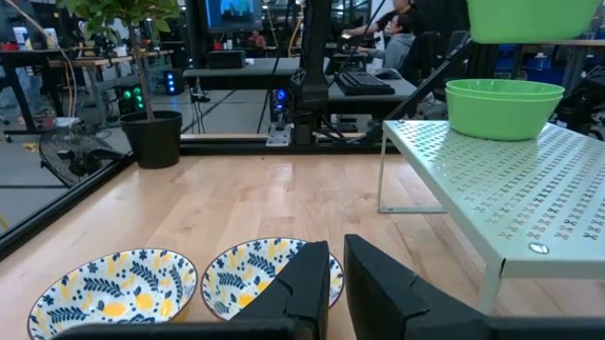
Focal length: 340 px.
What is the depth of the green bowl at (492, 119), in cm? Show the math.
True span ≈ 4.3 cm
Edges: (501, 139), (503, 99)
Apparent span = √((503 - 501)² + (139 - 99)²) = 40 px
Depth = focal length · true span / apparent span = 340 · 4.3 / 40 = 36.5 cm
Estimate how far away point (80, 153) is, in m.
2.384
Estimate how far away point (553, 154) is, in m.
0.334
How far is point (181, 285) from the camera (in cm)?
30.7
